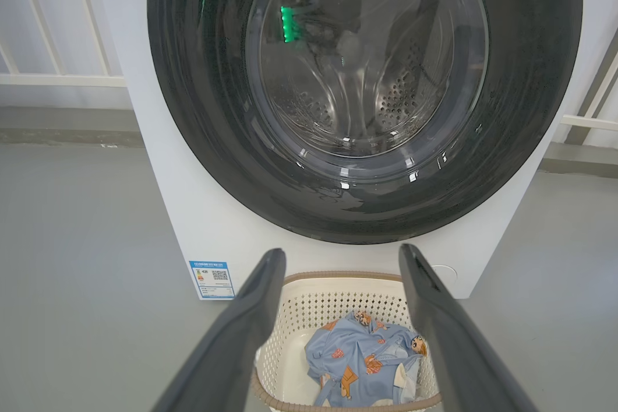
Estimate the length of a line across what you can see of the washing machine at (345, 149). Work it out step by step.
Actual span ≈ 57.3 cm
Edges: (147, 149), (545, 149)
Span in pixels = 545 − 147 = 398 px
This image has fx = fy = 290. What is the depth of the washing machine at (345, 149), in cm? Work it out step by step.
Depth = focal length × actual span / span in pixels = 290 × 57.3 / 398 = 41.8 cm
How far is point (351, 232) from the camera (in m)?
0.444
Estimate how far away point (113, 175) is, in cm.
93.9
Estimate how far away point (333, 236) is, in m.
0.448
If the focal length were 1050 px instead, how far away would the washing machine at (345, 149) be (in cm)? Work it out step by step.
Depth = focal length × actual span / span in pixels = 1050 × 57.3 / 398 = 151.2 cm
